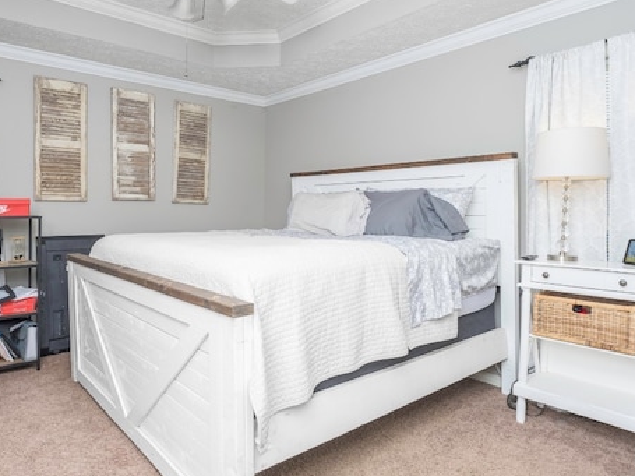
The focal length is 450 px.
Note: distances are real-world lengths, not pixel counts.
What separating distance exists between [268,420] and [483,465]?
45.5 inches

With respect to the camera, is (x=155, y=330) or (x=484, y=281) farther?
(x=484, y=281)

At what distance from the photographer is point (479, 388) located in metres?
3.04

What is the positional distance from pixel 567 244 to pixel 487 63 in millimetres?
1333

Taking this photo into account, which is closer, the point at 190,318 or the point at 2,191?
the point at 190,318

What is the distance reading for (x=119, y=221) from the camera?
12.8ft

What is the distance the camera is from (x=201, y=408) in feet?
5.03

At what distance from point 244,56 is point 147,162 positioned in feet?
4.28

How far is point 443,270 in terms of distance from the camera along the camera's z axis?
234 centimetres

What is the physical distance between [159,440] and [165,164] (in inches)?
116

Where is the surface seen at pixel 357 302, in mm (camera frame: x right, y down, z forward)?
(158, 264, 1845)

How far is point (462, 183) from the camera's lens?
10.5 ft

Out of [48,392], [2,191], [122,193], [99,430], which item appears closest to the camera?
[99,430]

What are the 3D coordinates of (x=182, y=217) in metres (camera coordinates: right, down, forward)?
(-1.36, -0.21, 4.32)

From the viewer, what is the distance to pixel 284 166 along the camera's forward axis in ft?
15.6

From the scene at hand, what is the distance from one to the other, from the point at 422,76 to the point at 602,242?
5.67 ft

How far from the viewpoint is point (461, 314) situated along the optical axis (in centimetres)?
258

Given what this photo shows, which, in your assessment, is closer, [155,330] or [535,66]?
[155,330]

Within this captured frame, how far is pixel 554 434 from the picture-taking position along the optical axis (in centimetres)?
243

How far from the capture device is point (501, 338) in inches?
114

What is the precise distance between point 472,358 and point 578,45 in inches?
75.9

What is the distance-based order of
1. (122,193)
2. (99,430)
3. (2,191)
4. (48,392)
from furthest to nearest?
(122,193) → (2,191) → (48,392) → (99,430)

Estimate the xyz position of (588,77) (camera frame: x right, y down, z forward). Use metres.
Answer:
(1.51, -0.90, 2.72)
